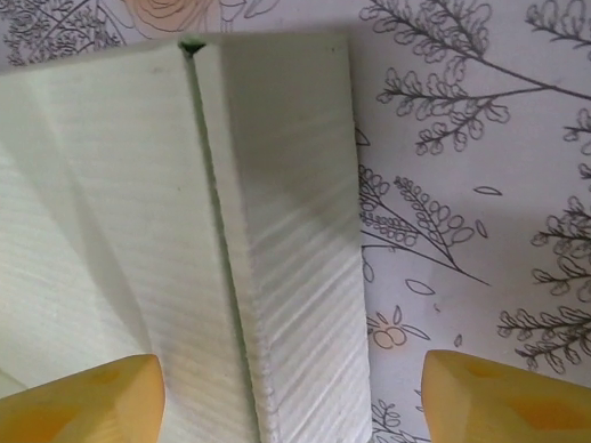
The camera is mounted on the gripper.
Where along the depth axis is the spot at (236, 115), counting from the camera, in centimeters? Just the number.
6.5

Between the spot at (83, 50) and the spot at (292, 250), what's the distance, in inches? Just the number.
4.2

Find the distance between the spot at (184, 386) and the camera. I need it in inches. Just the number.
3.8

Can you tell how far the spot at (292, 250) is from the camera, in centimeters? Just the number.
8.2

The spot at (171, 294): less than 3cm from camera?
Nope

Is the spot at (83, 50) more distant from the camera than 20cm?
Nope

